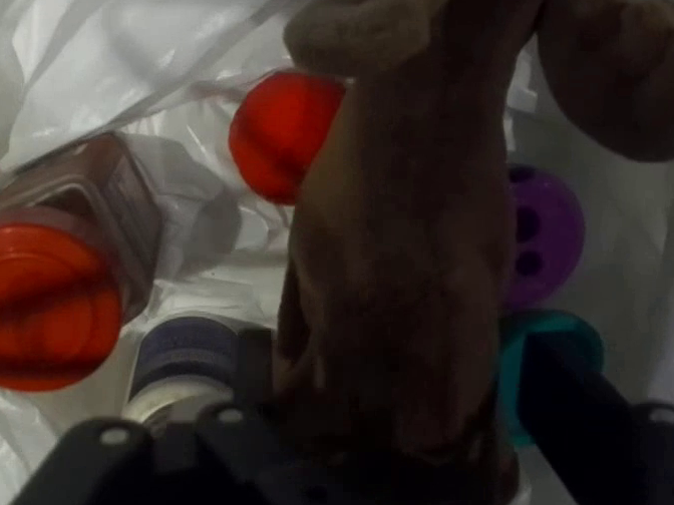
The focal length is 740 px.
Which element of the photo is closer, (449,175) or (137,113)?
(449,175)

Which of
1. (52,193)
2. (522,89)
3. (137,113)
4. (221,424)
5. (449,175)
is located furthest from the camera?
(522,89)

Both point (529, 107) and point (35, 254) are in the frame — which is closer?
point (35, 254)

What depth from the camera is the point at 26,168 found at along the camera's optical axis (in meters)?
0.22

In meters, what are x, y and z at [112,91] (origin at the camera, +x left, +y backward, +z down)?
(0.067, -0.216, -0.048)

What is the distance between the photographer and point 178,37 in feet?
0.69

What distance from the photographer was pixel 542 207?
23.4 cm

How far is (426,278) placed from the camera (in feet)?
0.52

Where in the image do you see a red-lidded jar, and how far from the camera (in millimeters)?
(28,308), 168 millimeters

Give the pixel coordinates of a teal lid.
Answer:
[583, 341]

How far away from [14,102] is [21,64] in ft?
0.04

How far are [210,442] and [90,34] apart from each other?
147mm

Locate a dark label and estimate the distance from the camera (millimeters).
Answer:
(185, 348), 255 millimeters

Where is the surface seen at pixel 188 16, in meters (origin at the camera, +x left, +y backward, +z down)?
(0.043, -0.211, -0.068)

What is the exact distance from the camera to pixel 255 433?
11.7 cm

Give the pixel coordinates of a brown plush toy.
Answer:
[402, 237]

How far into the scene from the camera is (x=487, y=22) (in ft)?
0.52

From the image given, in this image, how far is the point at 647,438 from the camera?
12.1 cm

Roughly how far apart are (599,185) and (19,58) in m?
0.20

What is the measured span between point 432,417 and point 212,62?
0.13 metres

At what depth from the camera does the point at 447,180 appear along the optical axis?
160mm
